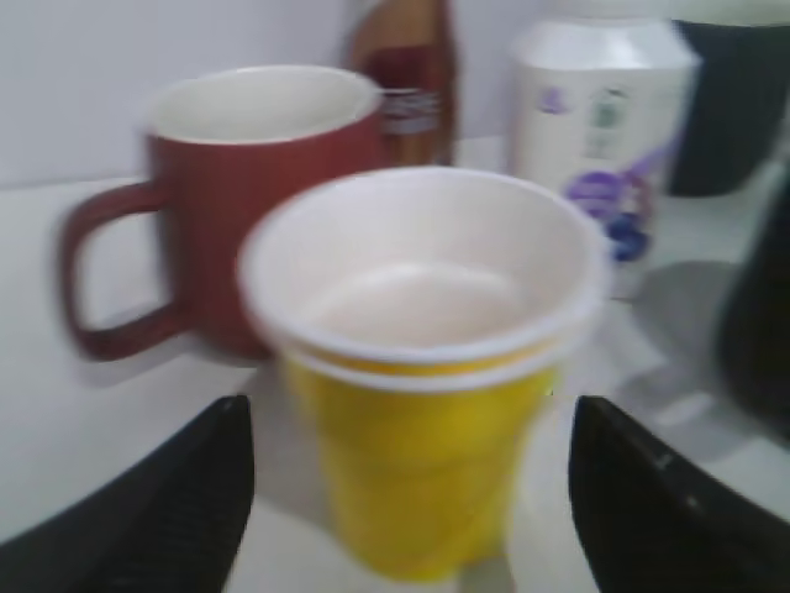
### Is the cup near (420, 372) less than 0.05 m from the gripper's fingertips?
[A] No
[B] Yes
B

